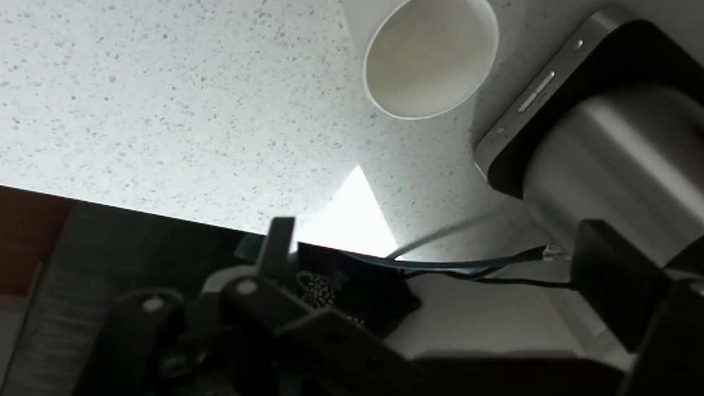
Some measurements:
For this image, is the camera closer to point (259, 271) or not, when compared with point (260, 44)? True or false?
True.
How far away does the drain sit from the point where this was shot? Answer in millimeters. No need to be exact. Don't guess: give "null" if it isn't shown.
null
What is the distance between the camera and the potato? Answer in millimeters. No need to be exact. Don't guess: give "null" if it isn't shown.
null
